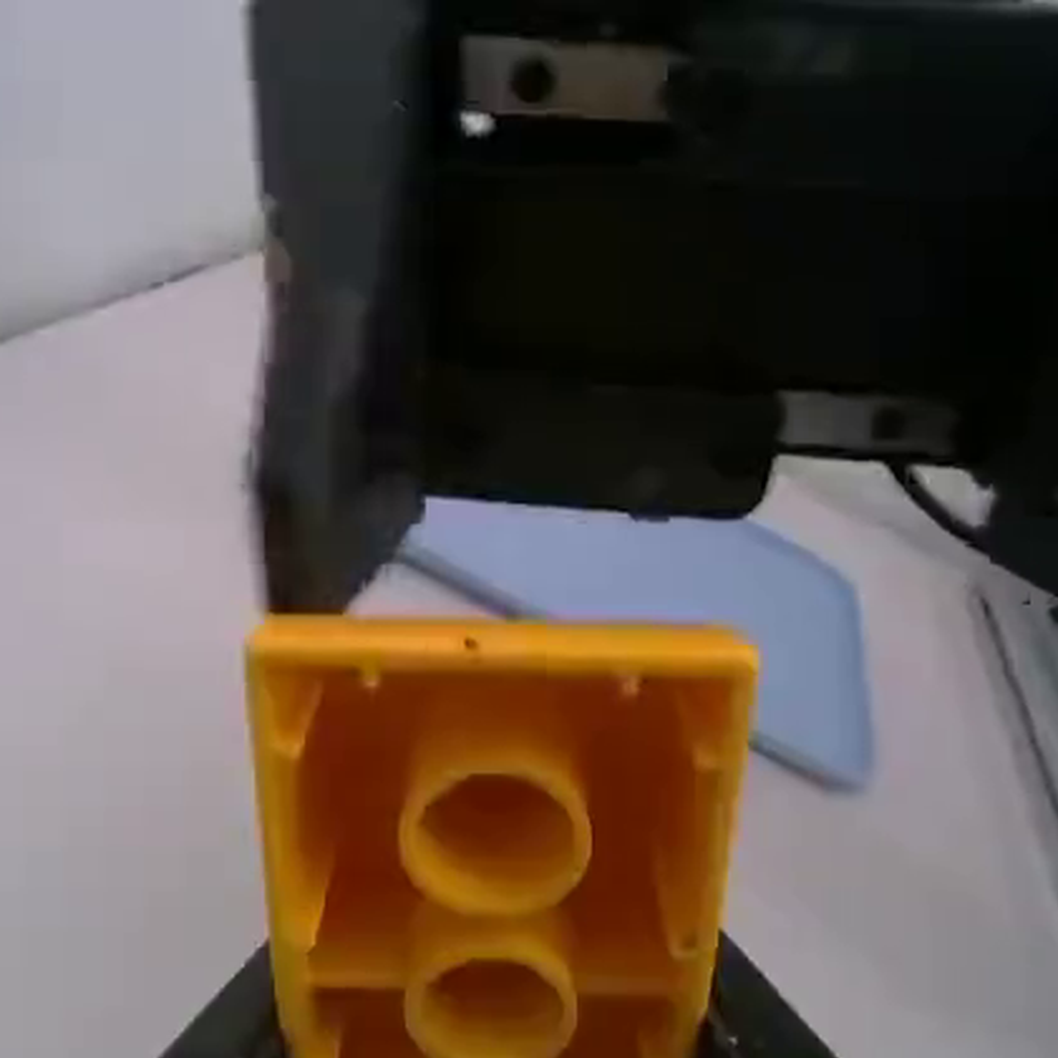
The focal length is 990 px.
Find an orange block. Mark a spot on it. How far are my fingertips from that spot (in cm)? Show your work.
Where the fingertips would meet: pixel (492, 971), depth ≈ 9.5 cm
Orange block: pixel (497, 799), depth ≈ 7.2 cm
Ahead = object depth - fingertip depth = 7.2 - 9.5 = -2.3 cm
Right of the fingertips ≈ 0.0 cm
Down from the fingertips ≈ -2.1 cm
Total distance = √(ahead² + right² + down²) = √((-2.3)² + 0.0² + (-2.1)²) = 3.1 cm
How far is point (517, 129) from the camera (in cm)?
12.9
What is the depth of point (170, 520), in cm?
48.3
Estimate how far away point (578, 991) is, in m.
0.07
